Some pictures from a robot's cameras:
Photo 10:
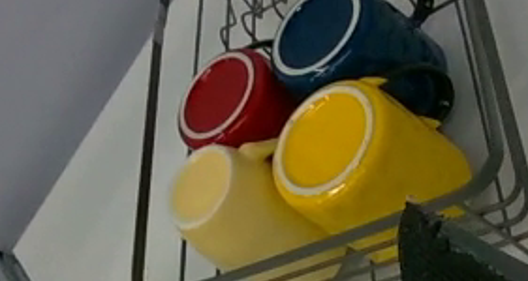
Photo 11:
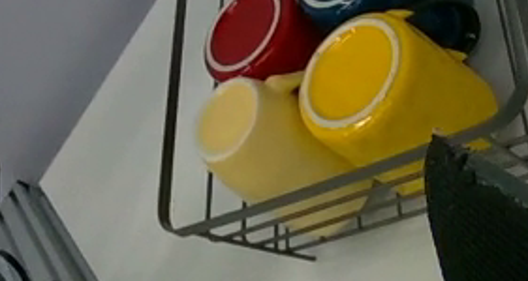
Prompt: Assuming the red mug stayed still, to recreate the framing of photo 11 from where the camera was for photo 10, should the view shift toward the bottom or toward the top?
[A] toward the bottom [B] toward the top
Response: A

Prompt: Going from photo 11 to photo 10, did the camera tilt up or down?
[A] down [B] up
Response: B

